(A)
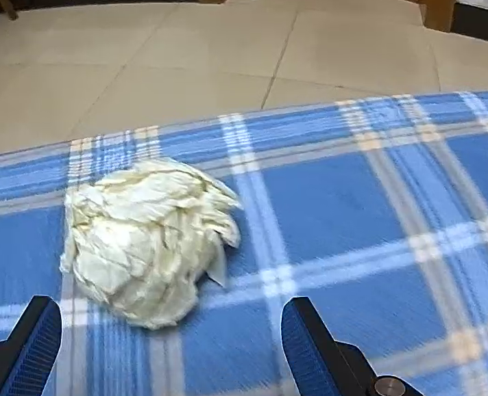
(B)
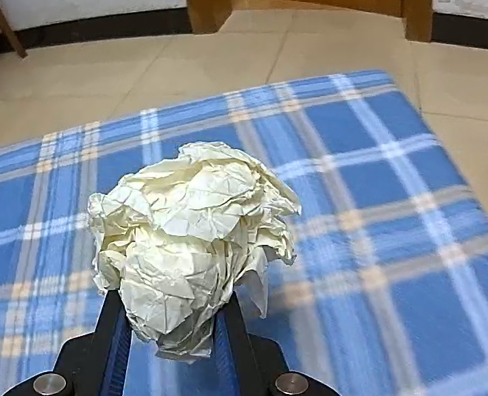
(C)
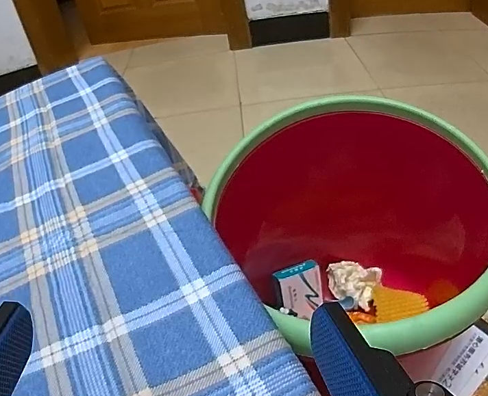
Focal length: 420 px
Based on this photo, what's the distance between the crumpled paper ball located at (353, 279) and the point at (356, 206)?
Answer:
98 millimetres
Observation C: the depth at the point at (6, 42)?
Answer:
1643 millimetres
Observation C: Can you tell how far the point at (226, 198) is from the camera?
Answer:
353 millimetres
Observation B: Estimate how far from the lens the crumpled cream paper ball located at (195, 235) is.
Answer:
107 millimetres
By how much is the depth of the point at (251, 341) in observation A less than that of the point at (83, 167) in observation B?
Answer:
137 millimetres
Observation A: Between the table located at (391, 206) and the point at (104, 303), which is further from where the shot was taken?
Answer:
the table located at (391, 206)
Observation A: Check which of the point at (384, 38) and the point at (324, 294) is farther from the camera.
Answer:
the point at (384, 38)
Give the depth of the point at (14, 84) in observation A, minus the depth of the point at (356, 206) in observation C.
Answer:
871 millimetres
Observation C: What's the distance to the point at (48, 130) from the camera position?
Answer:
375 millimetres
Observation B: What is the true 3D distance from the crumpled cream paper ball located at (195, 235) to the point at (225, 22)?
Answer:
1834 millimetres
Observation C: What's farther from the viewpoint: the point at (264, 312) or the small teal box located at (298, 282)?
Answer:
the small teal box located at (298, 282)
